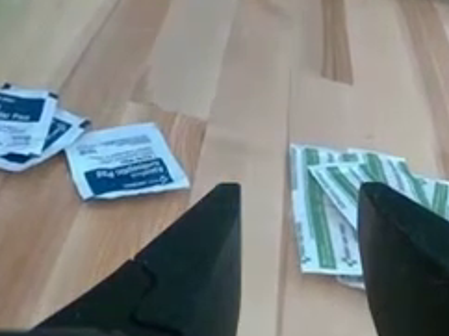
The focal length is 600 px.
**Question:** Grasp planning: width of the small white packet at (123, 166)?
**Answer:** 4.7 cm

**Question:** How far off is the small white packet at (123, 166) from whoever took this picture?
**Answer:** 27.7 cm

